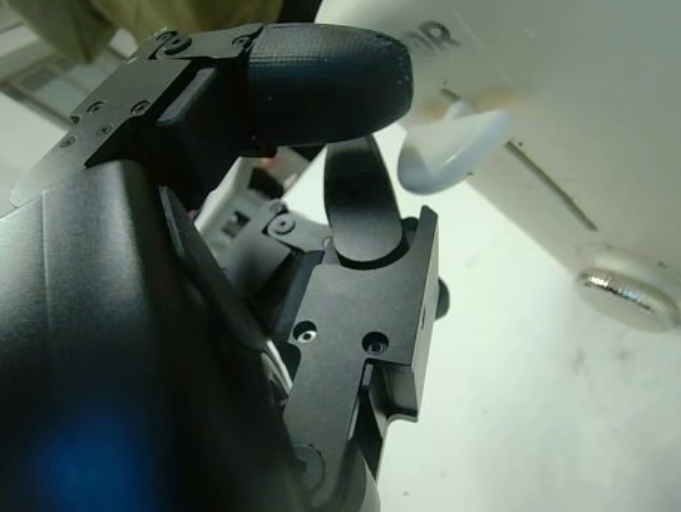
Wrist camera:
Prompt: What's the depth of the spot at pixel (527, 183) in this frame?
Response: Looks like 13.7 centimetres.

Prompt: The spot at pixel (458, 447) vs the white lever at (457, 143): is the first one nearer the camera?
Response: no

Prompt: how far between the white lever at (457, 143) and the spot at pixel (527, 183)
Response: Looks like 4.1 centimetres.

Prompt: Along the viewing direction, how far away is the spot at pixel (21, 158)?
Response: It's about 237.6 centimetres away.

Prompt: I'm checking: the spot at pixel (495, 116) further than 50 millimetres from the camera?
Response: yes

